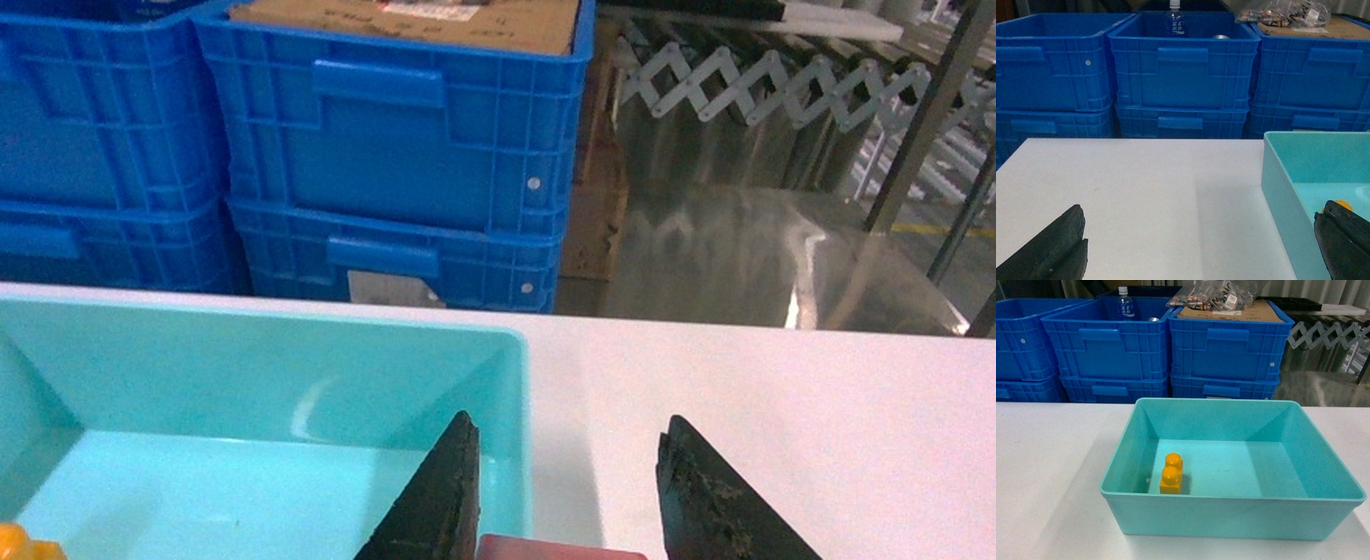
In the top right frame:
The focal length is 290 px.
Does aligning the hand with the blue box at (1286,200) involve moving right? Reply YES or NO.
YES
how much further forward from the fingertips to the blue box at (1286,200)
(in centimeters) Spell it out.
Twenty centimetres
